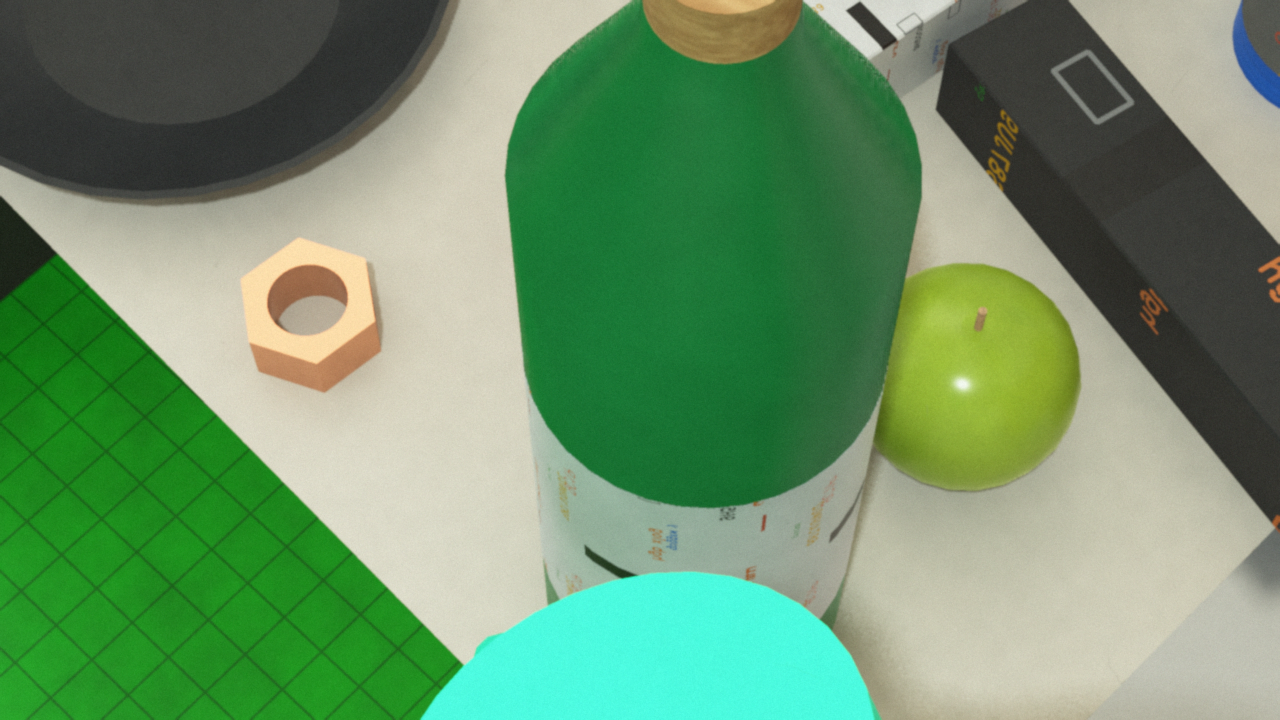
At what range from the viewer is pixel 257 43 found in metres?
0.793

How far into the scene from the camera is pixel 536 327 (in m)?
0.521

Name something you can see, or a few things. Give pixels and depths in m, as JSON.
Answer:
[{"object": "nut", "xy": [294, 284], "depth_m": 0.745}]

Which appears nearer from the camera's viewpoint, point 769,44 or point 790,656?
point 790,656

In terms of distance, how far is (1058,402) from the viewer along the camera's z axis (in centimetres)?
68.5

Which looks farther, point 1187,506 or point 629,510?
point 1187,506

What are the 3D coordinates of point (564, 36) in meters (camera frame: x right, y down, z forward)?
(-0.025, -0.108, 0.799)

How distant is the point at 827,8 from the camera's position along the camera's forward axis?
75.6 cm

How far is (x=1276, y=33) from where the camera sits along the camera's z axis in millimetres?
761

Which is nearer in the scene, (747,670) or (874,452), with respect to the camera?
(747,670)

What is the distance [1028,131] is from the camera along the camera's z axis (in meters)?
0.736

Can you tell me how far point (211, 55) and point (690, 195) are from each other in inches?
14.47

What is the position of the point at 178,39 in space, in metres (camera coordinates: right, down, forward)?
(-0.153, -0.106, 0.794)

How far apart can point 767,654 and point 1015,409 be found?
0.348m

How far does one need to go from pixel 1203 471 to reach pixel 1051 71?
13.2cm

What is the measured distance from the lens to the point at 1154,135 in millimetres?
735

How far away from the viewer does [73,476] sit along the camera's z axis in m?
1.717

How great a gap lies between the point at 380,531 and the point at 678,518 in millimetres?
182
